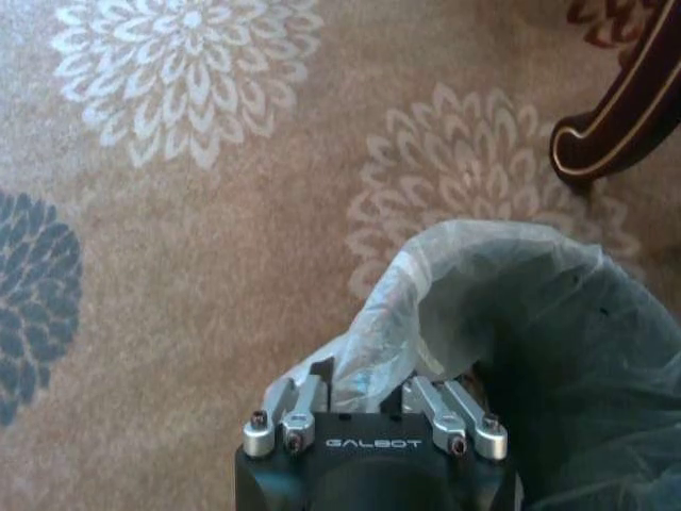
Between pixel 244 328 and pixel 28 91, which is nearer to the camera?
pixel 244 328

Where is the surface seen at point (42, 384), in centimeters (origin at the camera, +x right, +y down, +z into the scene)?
(-40.4, 12.8, 45.8)

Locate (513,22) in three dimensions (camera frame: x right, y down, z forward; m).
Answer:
(0.332, -0.345, 0.675)

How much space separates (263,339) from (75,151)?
39.2 cm

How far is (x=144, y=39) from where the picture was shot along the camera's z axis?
0.636 metres

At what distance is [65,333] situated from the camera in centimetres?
47.6

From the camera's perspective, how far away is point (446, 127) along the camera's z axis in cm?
60.3

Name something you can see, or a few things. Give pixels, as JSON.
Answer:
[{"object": "carved table leg", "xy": [624, 113]}]

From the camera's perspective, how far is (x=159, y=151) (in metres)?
0.564

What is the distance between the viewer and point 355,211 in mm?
557

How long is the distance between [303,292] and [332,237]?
0.080 meters

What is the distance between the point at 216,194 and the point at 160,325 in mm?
169

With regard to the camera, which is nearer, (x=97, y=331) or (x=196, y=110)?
(x=97, y=331)

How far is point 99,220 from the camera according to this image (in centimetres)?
52.2

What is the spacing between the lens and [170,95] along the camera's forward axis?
0.604 meters

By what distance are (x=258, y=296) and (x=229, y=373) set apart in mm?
88

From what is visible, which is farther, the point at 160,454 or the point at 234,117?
the point at 234,117

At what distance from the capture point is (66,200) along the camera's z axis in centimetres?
53.0
